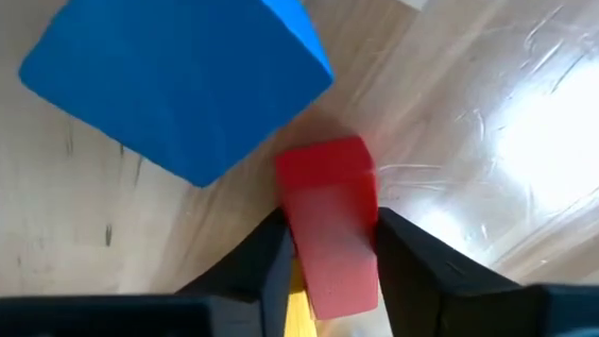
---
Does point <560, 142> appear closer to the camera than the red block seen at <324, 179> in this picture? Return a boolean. false
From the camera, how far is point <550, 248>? Roughly 6.1 inches.
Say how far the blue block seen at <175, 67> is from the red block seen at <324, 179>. It comes to 2.0 inches.
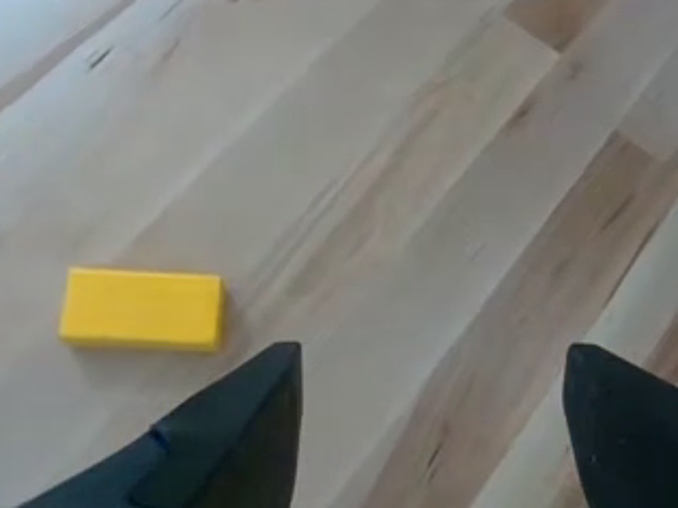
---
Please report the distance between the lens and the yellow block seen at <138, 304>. About 11.2 inches from the camera.
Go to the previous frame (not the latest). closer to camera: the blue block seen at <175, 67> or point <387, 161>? The blue block seen at <175, 67> is closer to the camera.
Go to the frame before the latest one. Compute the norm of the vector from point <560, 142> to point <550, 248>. Just about 2.8 inches.
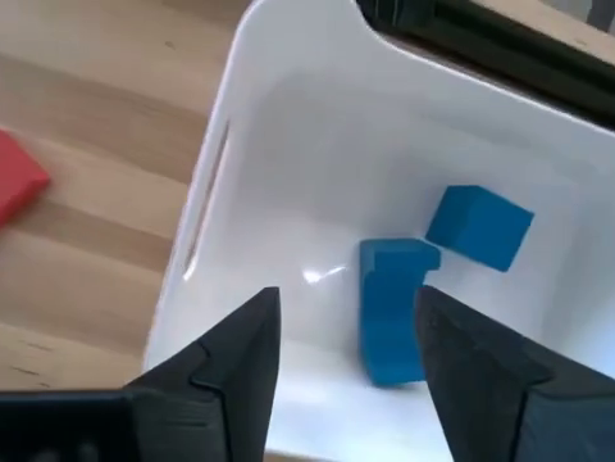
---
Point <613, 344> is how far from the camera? That's 7.3 inches.
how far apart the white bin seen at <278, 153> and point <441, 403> Straight line: 5.5 inches.
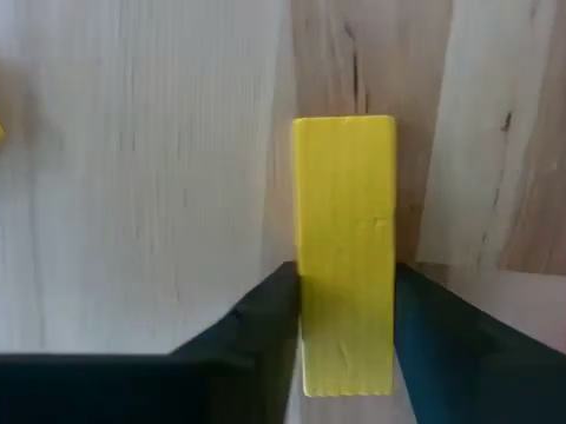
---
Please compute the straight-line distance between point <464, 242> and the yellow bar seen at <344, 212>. 1.5 inches or so.
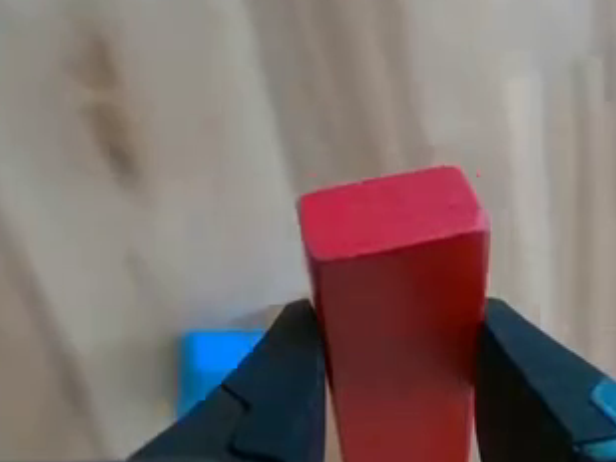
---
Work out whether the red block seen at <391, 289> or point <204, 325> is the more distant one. It's point <204, 325>.
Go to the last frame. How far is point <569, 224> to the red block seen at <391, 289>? Best guess: 8.2 inches.
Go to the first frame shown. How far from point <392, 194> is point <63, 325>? 3.8 inches
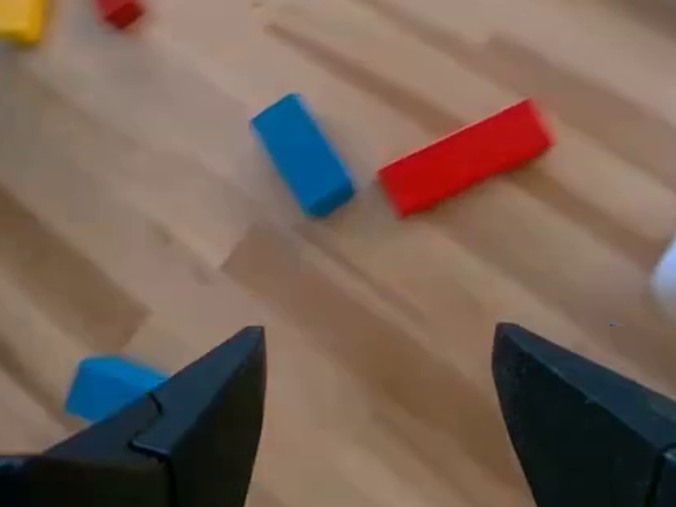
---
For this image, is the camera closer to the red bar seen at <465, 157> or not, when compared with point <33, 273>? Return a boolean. true
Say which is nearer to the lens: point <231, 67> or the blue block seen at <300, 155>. The closer one is the blue block seen at <300, 155>.
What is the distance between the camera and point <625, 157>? I'd say 11.2 inches.
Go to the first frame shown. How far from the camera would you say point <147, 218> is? The depth is 4.2 inches.
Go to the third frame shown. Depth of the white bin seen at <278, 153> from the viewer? It's roughly 7.8 inches from the lens.
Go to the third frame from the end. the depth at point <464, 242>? 4.0 inches.
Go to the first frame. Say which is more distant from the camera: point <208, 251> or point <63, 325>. Point <208, 251> is farther.
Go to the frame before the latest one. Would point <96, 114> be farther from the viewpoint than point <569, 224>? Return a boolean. false
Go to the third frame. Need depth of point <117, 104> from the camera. About 7.5 inches.
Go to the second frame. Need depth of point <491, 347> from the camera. Depth: 11.8 inches.
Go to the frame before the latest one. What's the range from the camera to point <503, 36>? I'd estimate 9.4 inches.
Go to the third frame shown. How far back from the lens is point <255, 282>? I'd say 8.1 inches.
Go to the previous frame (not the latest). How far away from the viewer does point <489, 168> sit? It's about 9.9 inches away.
